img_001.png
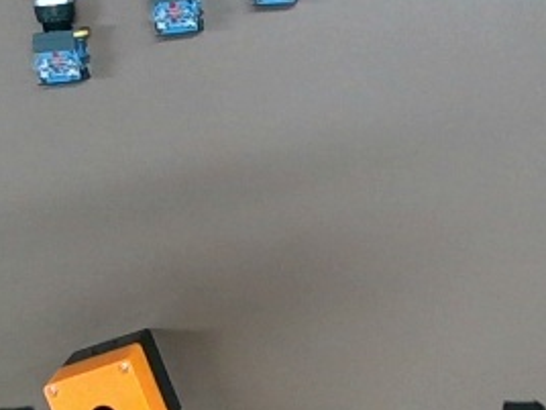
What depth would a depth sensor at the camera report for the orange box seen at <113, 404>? Its depth is about 62.4 cm.
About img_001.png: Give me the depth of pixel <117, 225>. Pixel <117, 225> sits about 65.7 cm away.
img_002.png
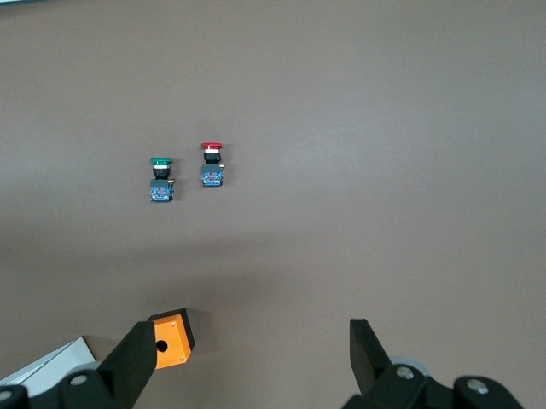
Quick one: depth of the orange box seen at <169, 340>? It's roughly 58.1 cm from the lens.
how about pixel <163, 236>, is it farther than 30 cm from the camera yes
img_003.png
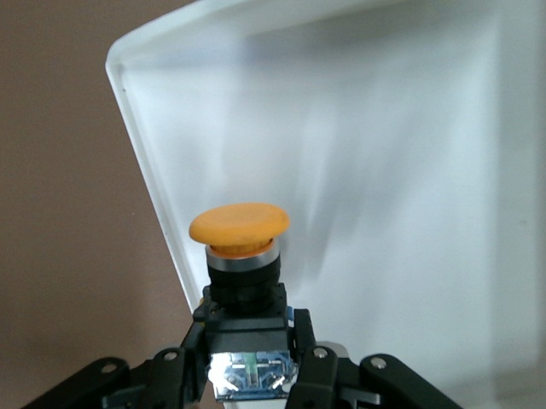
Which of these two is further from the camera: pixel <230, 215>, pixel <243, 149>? Probably pixel <243, 149>.
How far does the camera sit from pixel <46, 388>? I'd say 32.4 cm.
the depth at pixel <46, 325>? The camera is 30.1 cm from pixel <46, 325>.
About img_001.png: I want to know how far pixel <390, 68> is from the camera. It's roughly 60.8 cm from the lens.
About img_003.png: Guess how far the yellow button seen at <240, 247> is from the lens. I'd estimate 13.6 cm.
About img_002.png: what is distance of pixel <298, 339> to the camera About 64.4 cm.
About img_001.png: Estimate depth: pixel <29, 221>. 66.3 cm.
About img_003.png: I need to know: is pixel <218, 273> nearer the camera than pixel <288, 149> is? yes
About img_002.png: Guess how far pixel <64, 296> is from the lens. Roughly 64.0 cm from the viewpoint.
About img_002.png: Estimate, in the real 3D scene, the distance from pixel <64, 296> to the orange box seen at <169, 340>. I get 24.1 cm.
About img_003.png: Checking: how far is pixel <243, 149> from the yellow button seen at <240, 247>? About 13.4 cm.
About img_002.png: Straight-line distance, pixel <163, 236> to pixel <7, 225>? Close to 30.3 cm.
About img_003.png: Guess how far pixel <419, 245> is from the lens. 26.7 cm from the camera.
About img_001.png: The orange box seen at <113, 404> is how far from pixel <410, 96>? I'd say 32.9 cm.
